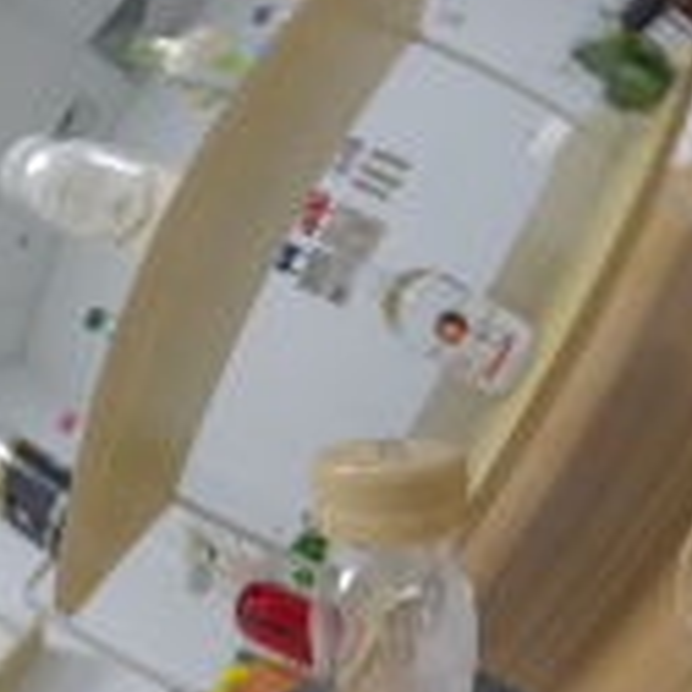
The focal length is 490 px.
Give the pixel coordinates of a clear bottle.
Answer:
(392, 661)

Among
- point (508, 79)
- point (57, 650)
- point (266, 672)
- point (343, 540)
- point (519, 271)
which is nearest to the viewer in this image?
point (343, 540)

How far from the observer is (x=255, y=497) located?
6.832ft

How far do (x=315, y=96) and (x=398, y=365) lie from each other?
182.1cm

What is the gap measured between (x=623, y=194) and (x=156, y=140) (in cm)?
231.7

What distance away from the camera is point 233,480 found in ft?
6.980

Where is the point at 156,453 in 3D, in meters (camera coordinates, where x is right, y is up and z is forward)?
(-0.129, -0.067, 0.300)

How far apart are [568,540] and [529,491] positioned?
0.377 ft

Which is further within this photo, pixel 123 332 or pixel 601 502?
pixel 601 502

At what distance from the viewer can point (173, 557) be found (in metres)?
1.409

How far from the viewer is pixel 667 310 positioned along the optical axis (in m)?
0.371

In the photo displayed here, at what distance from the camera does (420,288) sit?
20.5 cm

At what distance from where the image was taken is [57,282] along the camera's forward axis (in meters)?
2.115

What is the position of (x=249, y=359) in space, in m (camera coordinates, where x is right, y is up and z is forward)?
(-0.421, -0.051, 2.080)

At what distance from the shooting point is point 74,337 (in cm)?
212.9

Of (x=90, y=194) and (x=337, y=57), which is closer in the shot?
(x=90, y=194)

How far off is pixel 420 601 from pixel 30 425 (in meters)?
2.078

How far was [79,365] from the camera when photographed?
2.138 meters
